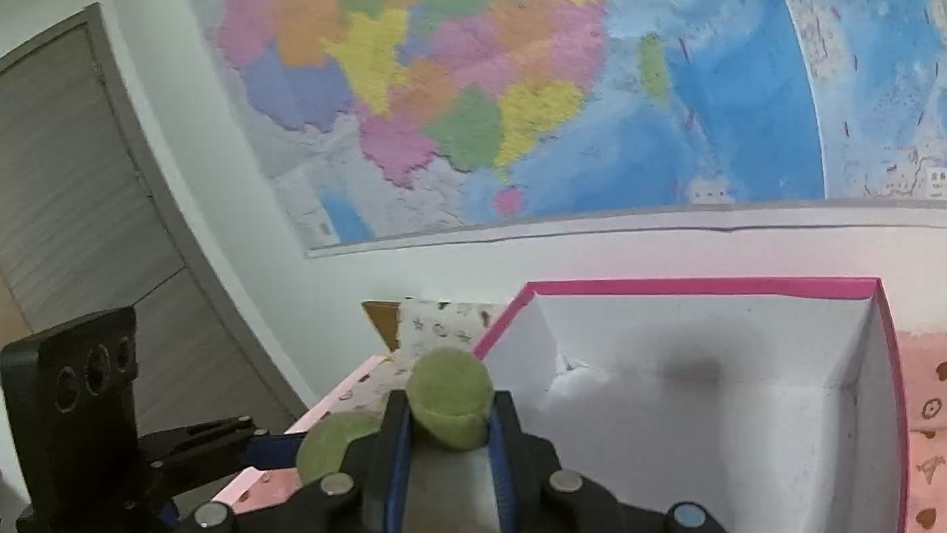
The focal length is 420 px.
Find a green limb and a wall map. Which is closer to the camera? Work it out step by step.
Green limb: at (452, 397), depth ≈ 11.1 cm
Wall map: at (532, 46), depth ≈ 26.5 cm
Depths: 11.1 < 26.5
Closer: green limb
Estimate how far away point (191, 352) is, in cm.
123.8
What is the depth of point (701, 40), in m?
0.184
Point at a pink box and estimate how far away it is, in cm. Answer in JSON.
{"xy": [700, 285], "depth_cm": 25.1}
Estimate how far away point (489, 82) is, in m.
0.310
